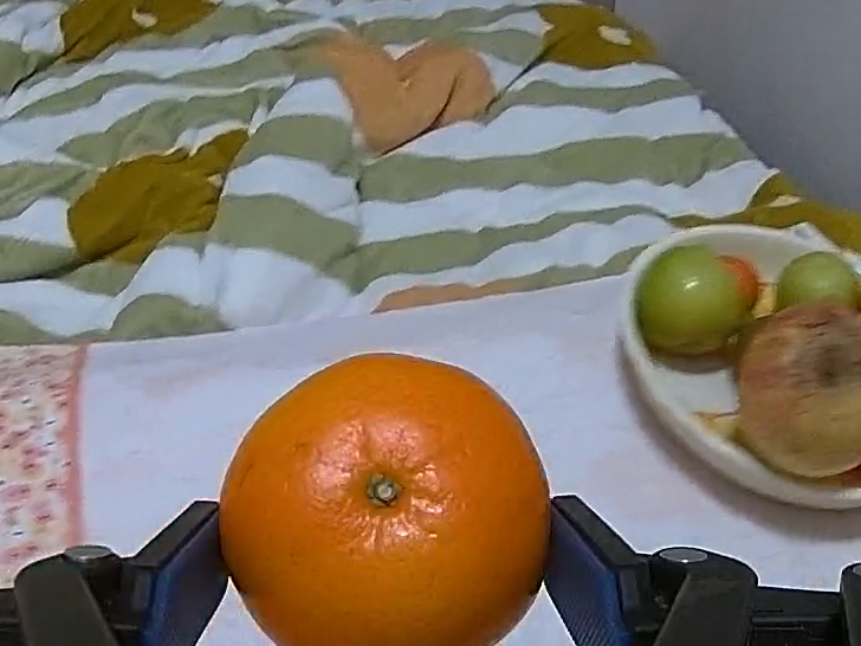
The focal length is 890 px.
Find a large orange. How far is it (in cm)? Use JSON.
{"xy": [384, 521], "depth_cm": 12.9}
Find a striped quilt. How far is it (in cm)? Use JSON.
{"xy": [17, 157], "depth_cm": 84.3}
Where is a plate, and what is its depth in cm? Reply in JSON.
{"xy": [654, 372], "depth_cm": 39.6}
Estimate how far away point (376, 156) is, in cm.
93.9
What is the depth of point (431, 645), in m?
0.130
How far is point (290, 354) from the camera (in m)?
0.442
